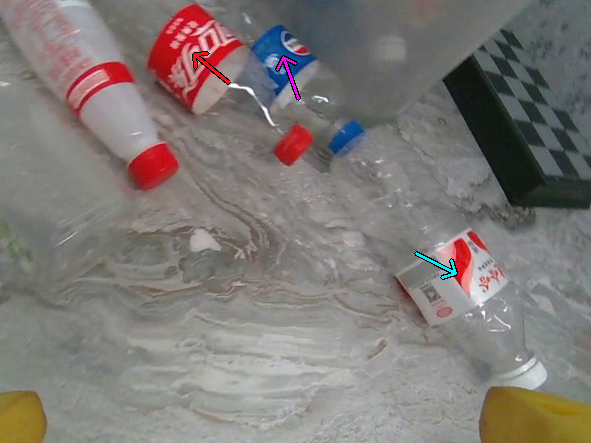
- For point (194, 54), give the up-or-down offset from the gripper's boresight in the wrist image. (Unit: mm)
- up by 64 millimeters
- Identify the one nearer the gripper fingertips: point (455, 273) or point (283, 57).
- point (455, 273)
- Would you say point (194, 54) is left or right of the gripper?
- left
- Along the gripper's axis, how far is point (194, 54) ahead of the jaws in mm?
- approximately 259 millimeters
